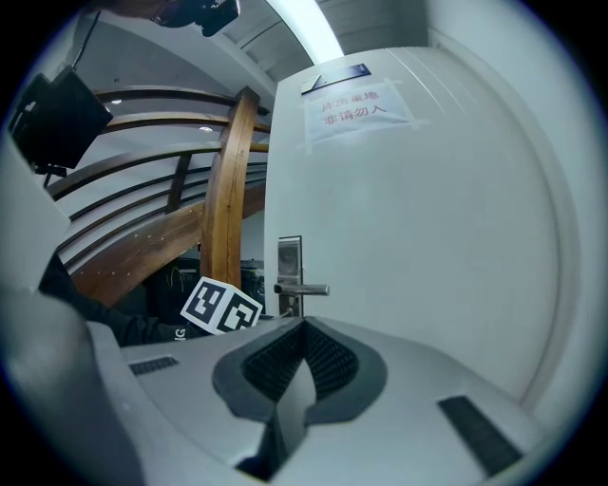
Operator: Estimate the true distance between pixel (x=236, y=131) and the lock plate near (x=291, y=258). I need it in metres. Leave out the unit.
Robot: 0.80
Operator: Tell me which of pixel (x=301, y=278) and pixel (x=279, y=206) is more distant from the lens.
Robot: pixel (x=279, y=206)
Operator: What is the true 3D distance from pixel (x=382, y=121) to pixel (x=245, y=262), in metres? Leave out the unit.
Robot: 1.30
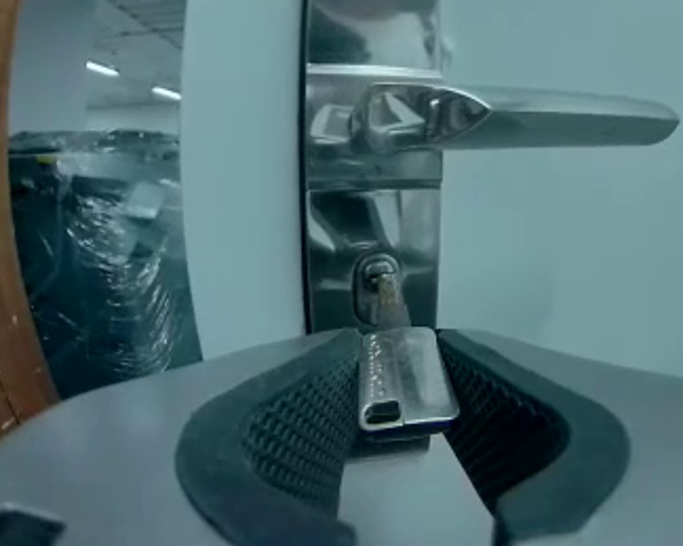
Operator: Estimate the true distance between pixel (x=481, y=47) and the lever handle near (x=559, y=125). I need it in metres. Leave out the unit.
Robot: 0.07
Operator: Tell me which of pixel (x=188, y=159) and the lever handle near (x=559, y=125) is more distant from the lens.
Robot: pixel (x=188, y=159)
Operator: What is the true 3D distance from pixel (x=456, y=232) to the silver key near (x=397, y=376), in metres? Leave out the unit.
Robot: 0.09
